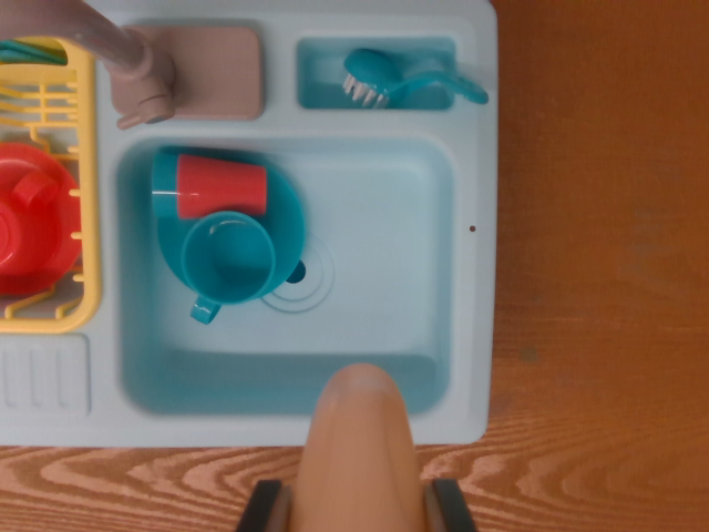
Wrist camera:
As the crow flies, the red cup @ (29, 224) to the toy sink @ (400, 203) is 23.4 cm.
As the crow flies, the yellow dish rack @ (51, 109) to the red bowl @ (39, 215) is 6.7 cm.
